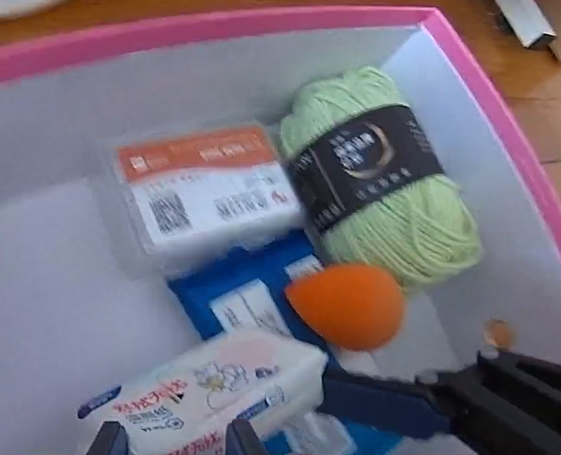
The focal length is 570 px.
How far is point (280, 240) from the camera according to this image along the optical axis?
0.915ft

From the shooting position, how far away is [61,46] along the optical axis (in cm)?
16.2

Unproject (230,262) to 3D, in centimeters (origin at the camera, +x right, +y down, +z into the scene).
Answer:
(-2.3, 1.6, 26.1)

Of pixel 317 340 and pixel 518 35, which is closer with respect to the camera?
pixel 317 340

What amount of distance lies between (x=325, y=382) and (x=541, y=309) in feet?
0.511

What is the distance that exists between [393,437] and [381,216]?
0.350 ft

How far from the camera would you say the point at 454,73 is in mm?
285

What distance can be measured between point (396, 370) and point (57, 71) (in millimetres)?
228

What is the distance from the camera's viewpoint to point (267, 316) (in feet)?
0.837

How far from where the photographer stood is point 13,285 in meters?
0.223

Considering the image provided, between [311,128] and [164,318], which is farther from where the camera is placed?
[311,128]

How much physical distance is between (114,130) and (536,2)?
55.7cm

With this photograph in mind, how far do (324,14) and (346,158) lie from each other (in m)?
0.070

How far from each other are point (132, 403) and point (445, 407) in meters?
0.102

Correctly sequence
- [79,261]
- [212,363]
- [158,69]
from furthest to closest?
[79,261]
[158,69]
[212,363]

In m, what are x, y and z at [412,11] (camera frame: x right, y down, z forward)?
(0.071, -0.111, 0.272)

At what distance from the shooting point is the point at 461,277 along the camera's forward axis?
32.0cm

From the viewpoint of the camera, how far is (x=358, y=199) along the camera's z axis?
0.879 feet

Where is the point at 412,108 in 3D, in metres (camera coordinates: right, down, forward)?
(0.076, -0.068, 0.313)

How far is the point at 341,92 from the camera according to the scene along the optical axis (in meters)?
0.281

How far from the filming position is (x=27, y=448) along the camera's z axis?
7.81 inches

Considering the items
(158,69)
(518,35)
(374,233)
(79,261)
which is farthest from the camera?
(518,35)

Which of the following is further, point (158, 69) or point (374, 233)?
point (374, 233)
